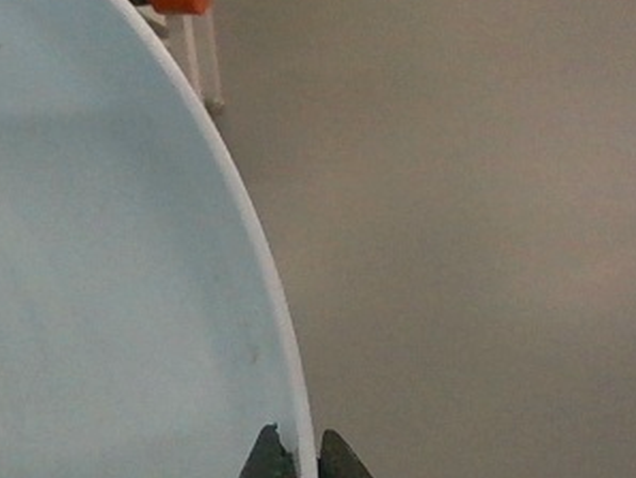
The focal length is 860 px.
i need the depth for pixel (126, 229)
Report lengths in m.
0.115 meters.
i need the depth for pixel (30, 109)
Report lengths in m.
0.119 meters.
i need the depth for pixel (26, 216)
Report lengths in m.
0.122 meters.
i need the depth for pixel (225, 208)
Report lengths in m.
0.094 meters.
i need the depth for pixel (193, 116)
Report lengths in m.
0.092 meters.
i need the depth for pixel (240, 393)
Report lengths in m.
0.100 meters.
